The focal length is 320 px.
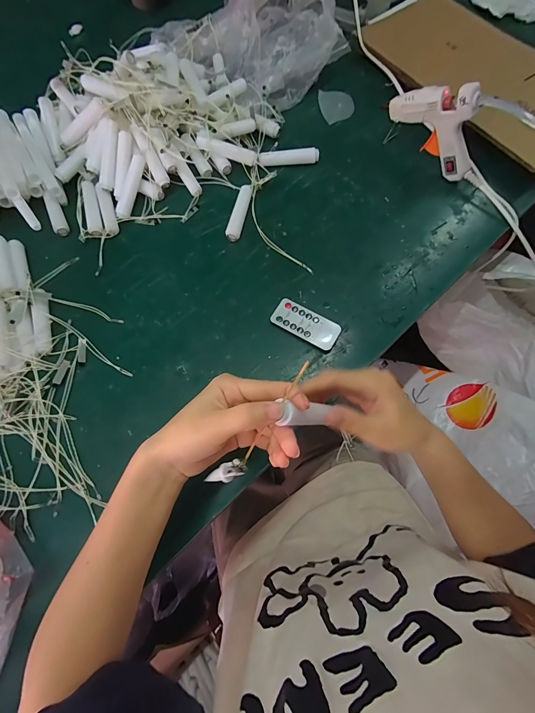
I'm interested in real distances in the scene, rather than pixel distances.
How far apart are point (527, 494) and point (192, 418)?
50.8 cm

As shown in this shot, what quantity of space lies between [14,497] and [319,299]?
16.32 inches

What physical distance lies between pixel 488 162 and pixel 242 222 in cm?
39.7

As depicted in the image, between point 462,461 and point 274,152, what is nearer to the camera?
point 462,461

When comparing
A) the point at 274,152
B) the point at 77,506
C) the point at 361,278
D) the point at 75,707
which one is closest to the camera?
the point at 75,707

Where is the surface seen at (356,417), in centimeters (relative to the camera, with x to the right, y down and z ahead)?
(7.4, 5.1, 26.8)

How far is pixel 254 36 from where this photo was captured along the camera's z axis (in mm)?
496

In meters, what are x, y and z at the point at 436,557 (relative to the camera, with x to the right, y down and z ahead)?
(0.160, 0.191, 0.306)

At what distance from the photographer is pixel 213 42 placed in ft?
1.715

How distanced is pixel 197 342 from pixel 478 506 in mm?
352

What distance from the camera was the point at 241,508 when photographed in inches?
24.35

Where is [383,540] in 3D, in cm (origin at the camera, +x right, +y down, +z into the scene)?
(14.2, 22.6, 39.4)

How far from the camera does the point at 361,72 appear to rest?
0.567 m

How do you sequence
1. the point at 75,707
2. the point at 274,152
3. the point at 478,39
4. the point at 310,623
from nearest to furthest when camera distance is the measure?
the point at 75,707 → the point at 310,623 → the point at 274,152 → the point at 478,39

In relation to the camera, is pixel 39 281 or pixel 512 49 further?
pixel 512 49

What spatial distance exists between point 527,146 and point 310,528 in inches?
24.30

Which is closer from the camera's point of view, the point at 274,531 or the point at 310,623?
the point at 310,623

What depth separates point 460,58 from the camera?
1.760ft

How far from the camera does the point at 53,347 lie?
16.07 inches

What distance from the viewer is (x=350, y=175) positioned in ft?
1.596

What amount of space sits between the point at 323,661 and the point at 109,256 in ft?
1.637

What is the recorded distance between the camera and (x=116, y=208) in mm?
466

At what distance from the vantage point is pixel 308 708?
204mm
